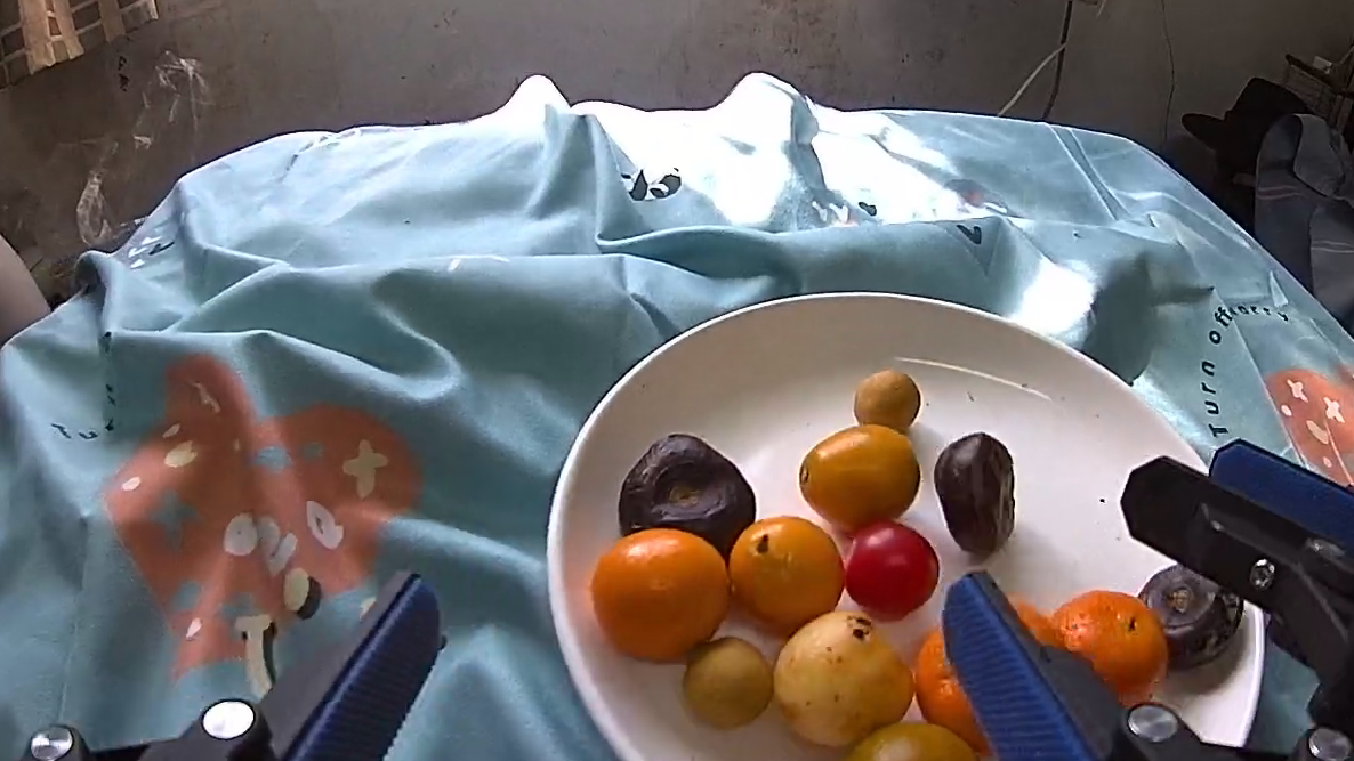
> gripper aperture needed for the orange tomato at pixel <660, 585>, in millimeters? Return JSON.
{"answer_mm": 38}
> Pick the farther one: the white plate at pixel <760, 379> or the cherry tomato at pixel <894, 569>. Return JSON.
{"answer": "white plate"}
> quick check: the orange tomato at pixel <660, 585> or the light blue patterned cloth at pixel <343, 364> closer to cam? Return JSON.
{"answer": "orange tomato"}
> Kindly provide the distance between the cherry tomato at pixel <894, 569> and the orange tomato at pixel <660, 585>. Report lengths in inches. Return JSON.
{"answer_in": 3}
